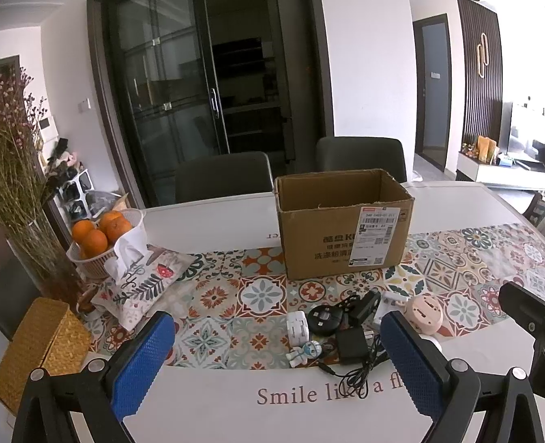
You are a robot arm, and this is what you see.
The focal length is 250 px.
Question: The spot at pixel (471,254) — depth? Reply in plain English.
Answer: From the lens, the spot at pixel (471,254) is about 0.45 metres away.

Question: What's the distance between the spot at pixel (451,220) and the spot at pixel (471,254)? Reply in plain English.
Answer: Measured in 3D, the distance from the spot at pixel (451,220) to the spot at pixel (471,254) is 0.15 metres.

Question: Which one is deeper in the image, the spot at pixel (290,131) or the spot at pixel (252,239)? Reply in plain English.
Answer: Ranking the spot at pixel (252,239) and the spot at pixel (290,131) by depth, the farther comes out as the spot at pixel (290,131).

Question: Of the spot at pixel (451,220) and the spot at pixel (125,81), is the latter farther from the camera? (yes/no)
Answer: Yes.

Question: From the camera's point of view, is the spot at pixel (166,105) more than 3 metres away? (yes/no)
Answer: No.

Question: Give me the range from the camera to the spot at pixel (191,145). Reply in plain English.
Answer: The distance between the lens and the spot at pixel (191,145) is 1.70 metres.

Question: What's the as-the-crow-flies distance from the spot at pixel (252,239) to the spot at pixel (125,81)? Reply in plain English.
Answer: The vector from the spot at pixel (252,239) to the spot at pixel (125,81) has a length of 1.69 metres.

